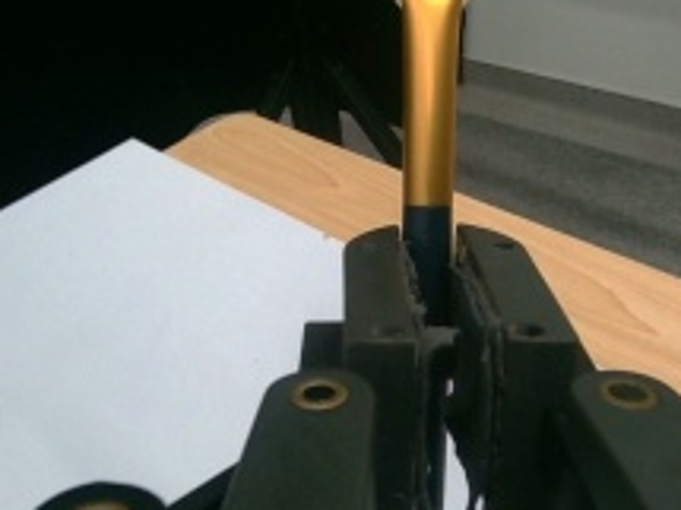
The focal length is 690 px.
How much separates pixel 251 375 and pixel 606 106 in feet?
5.01

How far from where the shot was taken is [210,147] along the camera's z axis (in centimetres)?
52.8

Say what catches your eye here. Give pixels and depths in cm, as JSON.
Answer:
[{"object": "smooth gold ferrule", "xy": [429, 99], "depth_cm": 9.2}]

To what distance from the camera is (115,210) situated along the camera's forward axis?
44.0 cm

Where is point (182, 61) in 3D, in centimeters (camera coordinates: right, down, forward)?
(-25.0, -30.7, 110.1)

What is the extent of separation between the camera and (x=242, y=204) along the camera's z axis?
43.3 cm

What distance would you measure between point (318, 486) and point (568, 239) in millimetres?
376

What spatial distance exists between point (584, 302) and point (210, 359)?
19.9 centimetres

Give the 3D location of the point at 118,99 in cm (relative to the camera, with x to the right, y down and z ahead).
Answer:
(-32.8, -23.0, 103.2)

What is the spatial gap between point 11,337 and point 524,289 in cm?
33.9

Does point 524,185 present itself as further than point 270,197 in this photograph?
Yes

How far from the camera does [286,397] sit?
71mm

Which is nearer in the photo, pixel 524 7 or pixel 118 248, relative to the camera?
pixel 118 248

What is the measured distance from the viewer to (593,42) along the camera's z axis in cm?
156.9

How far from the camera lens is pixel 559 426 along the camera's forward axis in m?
0.07

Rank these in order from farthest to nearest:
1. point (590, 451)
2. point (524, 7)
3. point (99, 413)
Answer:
point (524, 7) > point (99, 413) > point (590, 451)

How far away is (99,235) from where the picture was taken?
42.2 cm

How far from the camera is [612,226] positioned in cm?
138.4
